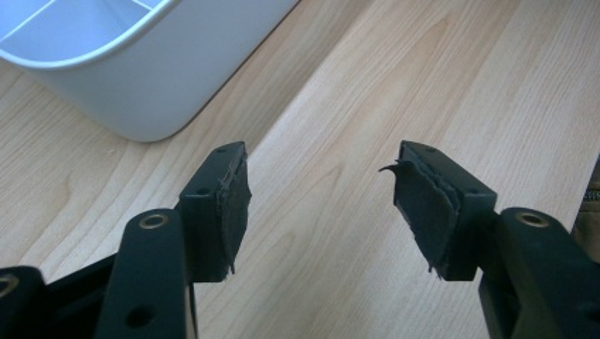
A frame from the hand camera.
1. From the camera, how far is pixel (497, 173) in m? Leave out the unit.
0.180
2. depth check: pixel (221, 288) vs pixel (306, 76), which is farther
pixel (306, 76)
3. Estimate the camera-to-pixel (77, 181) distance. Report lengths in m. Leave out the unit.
0.184
